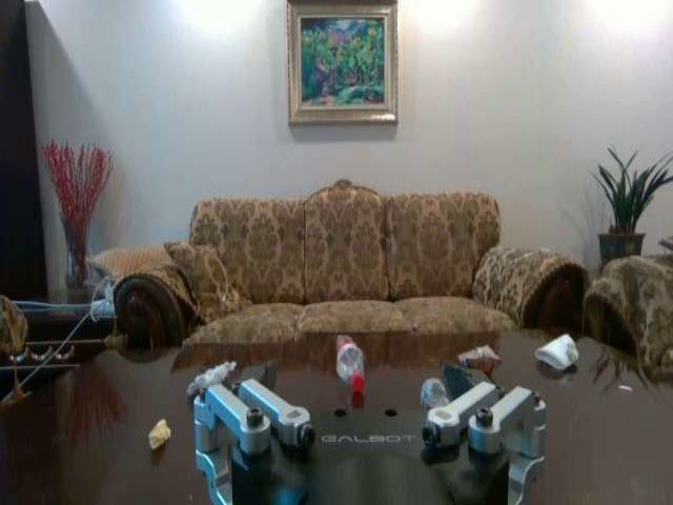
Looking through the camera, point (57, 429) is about 719 millimetres away.
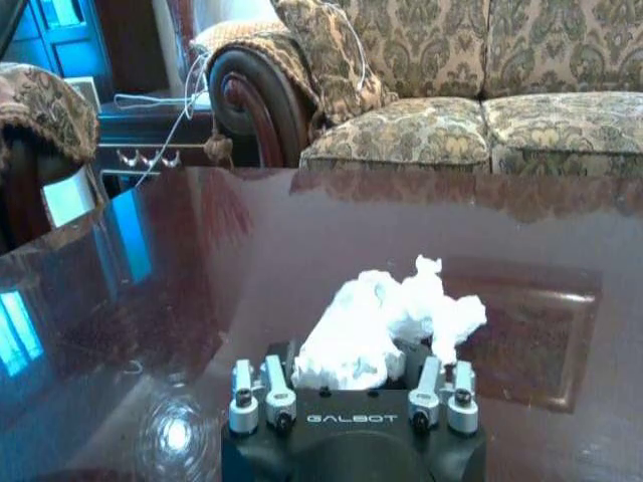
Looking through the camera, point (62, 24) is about 1839 millimetres away.
